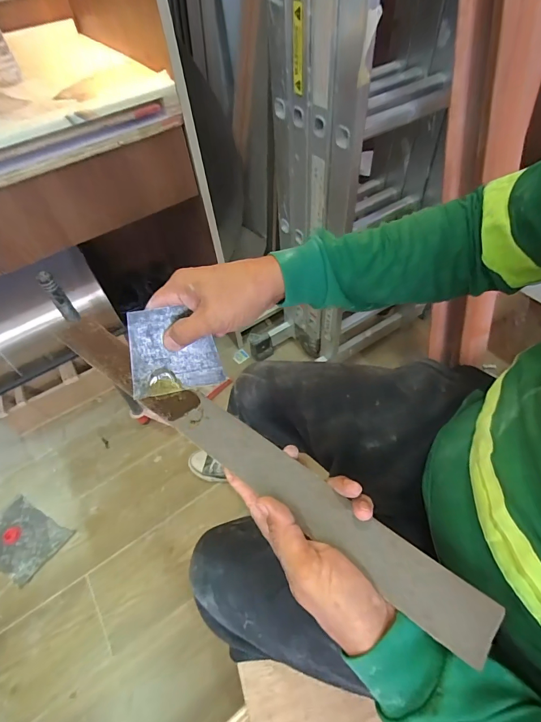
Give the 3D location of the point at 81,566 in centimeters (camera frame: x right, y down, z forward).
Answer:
(-47.5, 51.6, 90.4)

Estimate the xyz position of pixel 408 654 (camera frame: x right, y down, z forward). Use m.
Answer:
(0.101, 0.214, 0.261)

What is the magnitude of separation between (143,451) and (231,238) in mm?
726

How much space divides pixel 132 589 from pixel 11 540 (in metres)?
0.356

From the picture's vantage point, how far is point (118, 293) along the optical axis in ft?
3.948

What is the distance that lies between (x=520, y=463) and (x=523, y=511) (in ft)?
0.119

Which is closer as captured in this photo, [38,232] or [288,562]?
[288,562]

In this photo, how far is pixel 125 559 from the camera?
0.905 metres

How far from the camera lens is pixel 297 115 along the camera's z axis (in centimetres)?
68.1

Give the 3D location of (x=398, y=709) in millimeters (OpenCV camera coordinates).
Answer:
(89, 242, 250)

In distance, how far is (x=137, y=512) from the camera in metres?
0.980

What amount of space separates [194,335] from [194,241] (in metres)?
0.681

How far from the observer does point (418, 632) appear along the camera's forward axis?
0.267m

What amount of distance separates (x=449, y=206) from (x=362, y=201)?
67.2 cm

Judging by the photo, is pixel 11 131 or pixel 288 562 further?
pixel 11 131

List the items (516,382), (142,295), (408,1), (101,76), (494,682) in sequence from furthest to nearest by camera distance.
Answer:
(142,295) → (408,1) → (101,76) → (516,382) → (494,682)

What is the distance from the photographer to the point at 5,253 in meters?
0.679

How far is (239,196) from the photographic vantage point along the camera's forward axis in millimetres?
1147

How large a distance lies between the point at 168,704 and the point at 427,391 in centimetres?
81.8

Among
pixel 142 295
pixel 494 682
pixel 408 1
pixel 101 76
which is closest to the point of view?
pixel 494 682

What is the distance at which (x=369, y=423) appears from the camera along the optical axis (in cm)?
51.5

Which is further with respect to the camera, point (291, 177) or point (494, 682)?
point (291, 177)

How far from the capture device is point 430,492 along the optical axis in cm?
41.4
